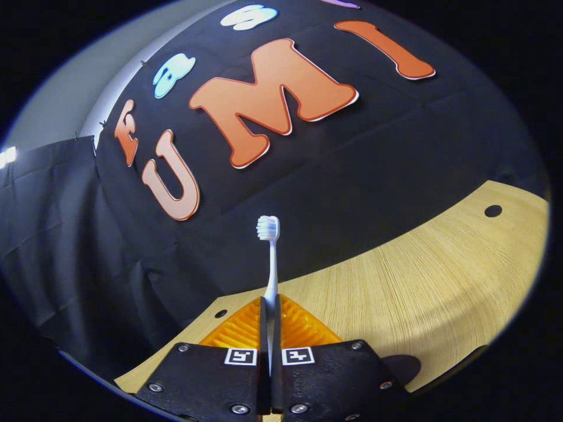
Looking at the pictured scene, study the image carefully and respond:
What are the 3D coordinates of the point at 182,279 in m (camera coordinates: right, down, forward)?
(-0.411, 0.327, 0.654)

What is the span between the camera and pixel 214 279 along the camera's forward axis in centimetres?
66.2

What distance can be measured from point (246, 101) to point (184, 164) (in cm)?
28.9

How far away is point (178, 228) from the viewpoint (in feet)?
2.037

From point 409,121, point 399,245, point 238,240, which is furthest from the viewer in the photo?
point 238,240

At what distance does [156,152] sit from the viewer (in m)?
0.519

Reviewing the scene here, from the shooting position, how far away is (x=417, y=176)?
36.1cm

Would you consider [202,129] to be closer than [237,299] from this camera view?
Yes

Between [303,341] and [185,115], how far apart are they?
620 millimetres

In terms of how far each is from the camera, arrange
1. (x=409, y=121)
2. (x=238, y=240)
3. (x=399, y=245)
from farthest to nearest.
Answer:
(x=238, y=240) > (x=399, y=245) > (x=409, y=121)

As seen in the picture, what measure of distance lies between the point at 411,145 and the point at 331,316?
46.6cm

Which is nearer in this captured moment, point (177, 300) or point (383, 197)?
point (383, 197)

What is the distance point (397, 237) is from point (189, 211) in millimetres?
647

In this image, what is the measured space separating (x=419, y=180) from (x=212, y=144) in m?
0.550

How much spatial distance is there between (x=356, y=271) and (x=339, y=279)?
1.97 inches

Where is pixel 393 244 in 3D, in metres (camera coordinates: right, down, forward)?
(0.300, 0.098, 0.426)

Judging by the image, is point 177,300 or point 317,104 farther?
point 177,300

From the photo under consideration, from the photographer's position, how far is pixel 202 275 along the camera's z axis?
2.199ft

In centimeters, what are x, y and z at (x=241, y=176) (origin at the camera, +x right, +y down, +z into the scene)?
(-10.5, -10.4, 48.1)

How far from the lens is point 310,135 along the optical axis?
1.295ft

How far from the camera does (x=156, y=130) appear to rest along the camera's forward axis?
1.588ft

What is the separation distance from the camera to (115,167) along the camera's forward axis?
589 millimetres

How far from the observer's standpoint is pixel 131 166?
22.96 inches
